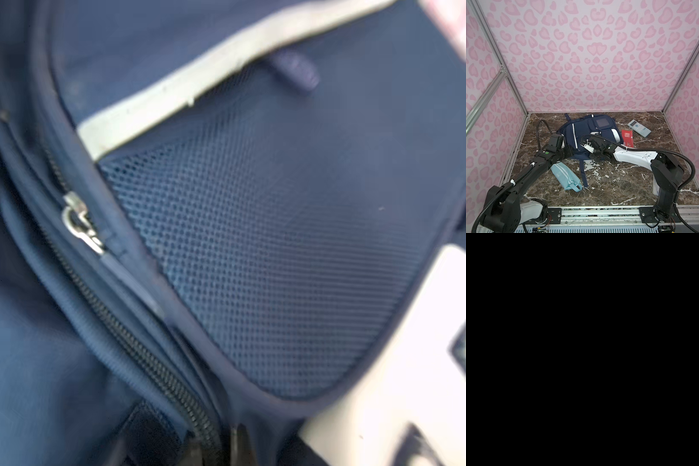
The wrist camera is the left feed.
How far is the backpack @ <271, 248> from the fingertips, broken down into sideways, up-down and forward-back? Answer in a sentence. I'd say 0.018 m to the right, 0.049 m up and 0.021 m forward.
